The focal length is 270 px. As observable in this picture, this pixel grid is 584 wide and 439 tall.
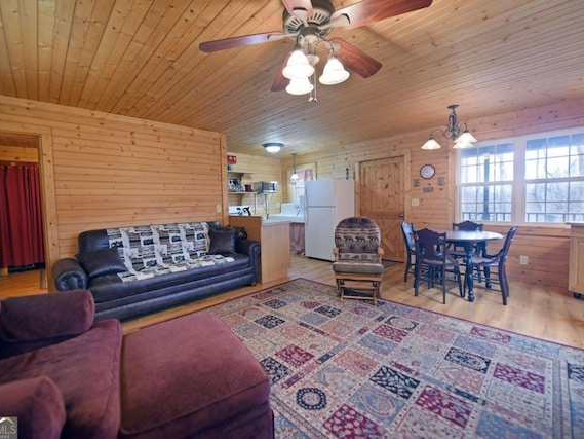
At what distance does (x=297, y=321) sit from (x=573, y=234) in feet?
11.2

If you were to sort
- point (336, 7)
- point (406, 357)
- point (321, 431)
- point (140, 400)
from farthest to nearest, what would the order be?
point (406, 357) → point (336, 7) → point (321, 431) → point (140, 400)

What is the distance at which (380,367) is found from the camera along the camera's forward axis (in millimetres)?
1993

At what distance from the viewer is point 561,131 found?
12.3 feet

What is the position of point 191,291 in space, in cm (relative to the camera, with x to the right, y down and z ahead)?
(-122, 86, 316)

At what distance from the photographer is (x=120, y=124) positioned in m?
3.52

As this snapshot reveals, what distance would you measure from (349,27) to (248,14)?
686mm

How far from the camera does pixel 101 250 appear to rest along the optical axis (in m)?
2.98

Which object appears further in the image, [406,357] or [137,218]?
[137,218]

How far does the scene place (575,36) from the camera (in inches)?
84.4

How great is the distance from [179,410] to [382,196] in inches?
207

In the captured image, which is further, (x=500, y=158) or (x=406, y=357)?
(x=500, y=158)

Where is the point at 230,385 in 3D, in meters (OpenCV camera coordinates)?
(-0.27, 0.71, 1.14)

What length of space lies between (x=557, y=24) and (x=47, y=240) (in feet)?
16.9

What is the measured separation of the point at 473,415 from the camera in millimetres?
1567

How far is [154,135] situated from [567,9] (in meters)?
4.32

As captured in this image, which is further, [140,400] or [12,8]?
[12,8]

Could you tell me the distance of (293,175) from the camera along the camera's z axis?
6.95 meters

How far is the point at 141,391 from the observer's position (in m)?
1.05

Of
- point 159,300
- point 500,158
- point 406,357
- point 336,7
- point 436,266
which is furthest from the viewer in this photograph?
point 500,158

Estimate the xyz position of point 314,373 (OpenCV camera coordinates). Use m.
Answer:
(0.16, 1.10, 1.93)

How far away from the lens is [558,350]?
87.2 inches

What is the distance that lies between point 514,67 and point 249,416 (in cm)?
352
